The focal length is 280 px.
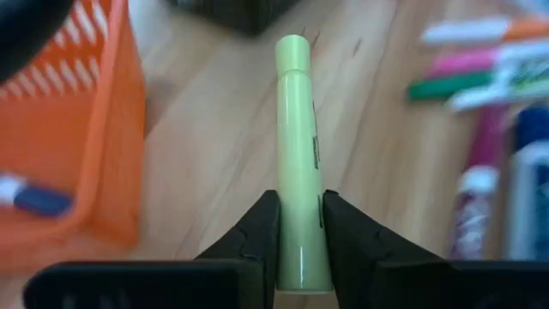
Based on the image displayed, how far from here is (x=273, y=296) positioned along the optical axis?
2.81 inches

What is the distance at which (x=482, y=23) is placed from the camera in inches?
6.78

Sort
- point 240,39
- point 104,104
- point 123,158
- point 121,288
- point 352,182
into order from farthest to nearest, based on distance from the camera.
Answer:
point 240,39
point 352,182
point 123,158
point 104,104
point 121,288

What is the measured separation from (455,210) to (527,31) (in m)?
0.134

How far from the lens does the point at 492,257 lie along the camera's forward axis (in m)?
0.110

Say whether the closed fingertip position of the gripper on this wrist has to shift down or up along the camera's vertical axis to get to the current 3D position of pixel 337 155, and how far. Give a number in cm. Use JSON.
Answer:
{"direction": "up", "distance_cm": 2.0}

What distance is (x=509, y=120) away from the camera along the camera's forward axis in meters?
0.145

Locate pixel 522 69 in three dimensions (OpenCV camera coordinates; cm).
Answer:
(13.6, -4.8, 15.2)

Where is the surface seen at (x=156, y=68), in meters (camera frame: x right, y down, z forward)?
(-0.072, -0.053, 0.166)

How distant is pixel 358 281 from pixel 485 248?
7.9cm

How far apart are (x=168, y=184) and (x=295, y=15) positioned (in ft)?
0.473

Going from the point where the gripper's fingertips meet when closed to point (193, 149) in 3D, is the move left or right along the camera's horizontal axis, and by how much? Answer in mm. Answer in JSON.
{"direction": "left", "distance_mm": 51}

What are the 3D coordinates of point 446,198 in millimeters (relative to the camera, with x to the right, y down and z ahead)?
(76, 19, 123)

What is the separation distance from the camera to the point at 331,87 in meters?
0.158

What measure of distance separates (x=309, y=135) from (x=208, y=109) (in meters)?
0.066

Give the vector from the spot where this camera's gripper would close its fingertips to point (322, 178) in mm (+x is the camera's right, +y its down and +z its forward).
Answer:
(12, -9, 19)

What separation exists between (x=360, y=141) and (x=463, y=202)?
5.1cm

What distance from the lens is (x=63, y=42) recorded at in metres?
0.128

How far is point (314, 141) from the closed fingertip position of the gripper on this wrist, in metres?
0.026

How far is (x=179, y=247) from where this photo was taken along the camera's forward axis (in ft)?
0.370

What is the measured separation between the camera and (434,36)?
17.1cm

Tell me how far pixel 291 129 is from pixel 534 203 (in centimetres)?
9.9

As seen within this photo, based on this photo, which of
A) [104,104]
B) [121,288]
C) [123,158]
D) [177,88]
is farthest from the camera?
[177,88]

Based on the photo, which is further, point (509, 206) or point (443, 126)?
point (443, 126)

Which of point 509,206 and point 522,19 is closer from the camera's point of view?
point 509,206

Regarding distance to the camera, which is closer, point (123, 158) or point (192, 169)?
point (123, 158)

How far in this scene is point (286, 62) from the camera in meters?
0.129
